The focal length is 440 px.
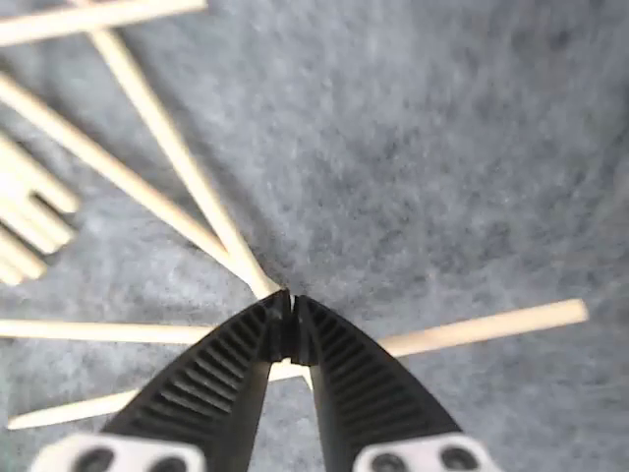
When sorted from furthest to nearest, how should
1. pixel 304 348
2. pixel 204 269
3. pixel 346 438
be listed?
1. pixel 204 269
2. pixel 304 348
3. pixel 346 438

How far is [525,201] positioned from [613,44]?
0.148 ft

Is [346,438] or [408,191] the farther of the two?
[408,191]

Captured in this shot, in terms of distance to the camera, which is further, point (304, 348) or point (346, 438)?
point (304, 348)

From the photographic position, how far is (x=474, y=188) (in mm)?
128

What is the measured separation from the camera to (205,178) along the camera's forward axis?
5.32 inches

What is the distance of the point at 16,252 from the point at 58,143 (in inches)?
1.55

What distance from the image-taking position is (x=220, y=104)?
12.9 centimetres

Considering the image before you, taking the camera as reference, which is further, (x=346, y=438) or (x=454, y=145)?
(x=454, y=145)

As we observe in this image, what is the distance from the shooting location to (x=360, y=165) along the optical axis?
130 millimetres

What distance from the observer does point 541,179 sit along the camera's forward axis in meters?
0.12

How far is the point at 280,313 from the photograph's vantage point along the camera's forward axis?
0.391 ft

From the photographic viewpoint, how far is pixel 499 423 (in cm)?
14.1

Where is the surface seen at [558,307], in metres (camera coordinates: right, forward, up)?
(0.056, 0.107, -0.017)

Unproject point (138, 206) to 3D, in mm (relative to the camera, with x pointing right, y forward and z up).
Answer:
(-58, 139, 9)

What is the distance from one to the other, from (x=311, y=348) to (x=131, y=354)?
7.5 cm

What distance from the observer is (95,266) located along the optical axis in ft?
0.48

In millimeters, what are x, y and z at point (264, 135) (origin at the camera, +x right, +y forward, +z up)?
(-18, 131, 30)

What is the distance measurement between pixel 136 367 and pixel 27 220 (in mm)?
59

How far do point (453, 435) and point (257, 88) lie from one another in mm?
101

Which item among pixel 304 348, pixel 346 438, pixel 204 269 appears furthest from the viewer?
pixel 204 269

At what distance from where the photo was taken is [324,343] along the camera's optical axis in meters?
0.11

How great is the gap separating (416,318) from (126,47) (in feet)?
0.38
